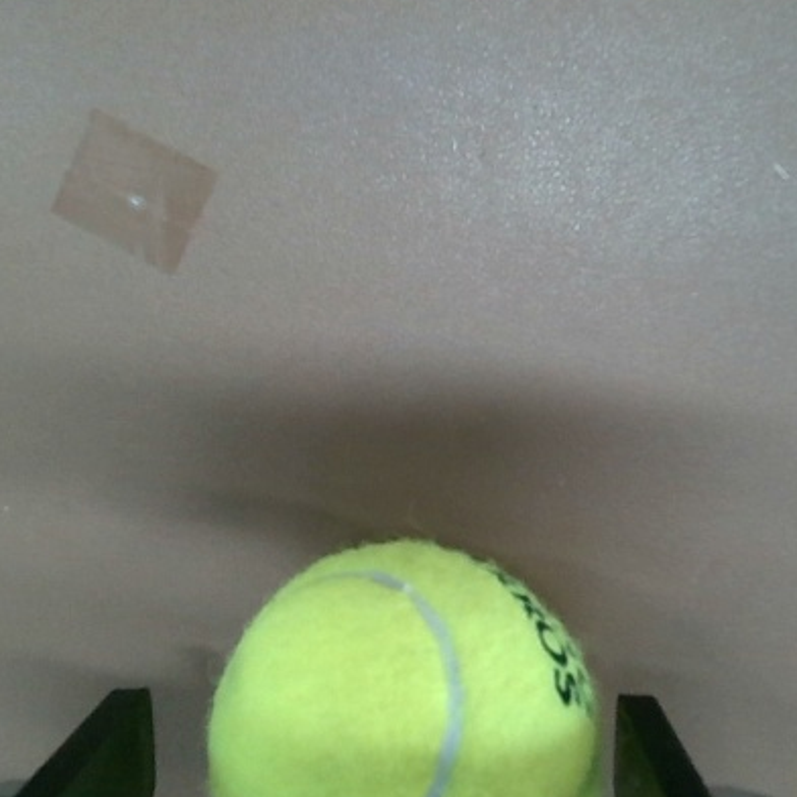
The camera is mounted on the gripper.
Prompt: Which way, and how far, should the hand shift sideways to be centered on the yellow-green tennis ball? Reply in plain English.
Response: I'd say 0.005m right.

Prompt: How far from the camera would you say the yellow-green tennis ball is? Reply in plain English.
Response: I'd estimate 0.118m.

